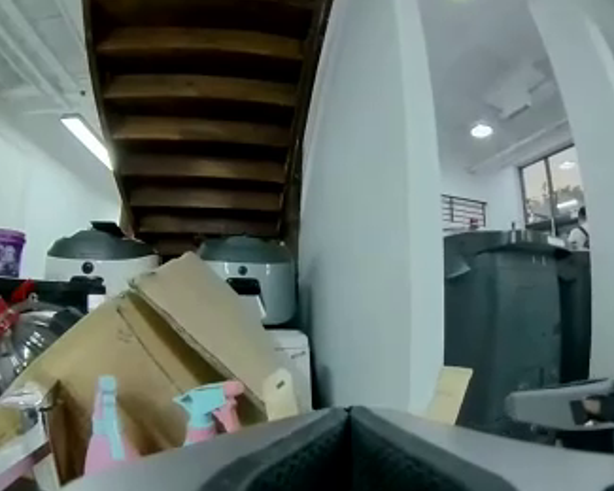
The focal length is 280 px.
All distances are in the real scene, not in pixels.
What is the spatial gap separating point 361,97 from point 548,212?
597.3 centimetres

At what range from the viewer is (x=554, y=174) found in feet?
15.01

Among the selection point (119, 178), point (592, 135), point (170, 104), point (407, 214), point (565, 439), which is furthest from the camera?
point (119, 178)

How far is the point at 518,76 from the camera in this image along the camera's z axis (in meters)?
4.01

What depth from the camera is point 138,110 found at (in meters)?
1.63

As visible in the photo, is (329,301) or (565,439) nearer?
(565,439)

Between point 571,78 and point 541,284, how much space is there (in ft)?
3.13

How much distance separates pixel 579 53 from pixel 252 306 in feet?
6.10

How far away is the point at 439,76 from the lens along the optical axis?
4.50 meters

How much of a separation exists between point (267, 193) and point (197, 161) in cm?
56.1

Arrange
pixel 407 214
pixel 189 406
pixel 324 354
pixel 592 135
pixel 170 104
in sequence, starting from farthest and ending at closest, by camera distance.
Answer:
pixel 170 104 → pixel 324 354 → pixel 592 135 → pixel 407 214 → pixel 189 406

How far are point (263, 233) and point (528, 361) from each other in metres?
2.05

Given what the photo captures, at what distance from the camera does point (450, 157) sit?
230.14 inches

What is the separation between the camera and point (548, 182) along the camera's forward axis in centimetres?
471.1

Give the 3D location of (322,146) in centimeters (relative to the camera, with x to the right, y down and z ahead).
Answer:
(8.3, -60.7, 171.1)

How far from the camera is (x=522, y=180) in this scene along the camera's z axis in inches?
216.37

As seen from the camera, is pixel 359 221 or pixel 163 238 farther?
pixel 163 238

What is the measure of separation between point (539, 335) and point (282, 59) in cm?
174.4

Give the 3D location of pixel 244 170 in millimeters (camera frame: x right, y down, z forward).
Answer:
(-436, -519, 1977)

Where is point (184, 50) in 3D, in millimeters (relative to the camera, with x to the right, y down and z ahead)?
(-671, -1041, 1349)

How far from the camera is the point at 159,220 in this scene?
2.24 m

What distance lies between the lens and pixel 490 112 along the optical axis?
5064 mm

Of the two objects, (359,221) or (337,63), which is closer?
(359,221)
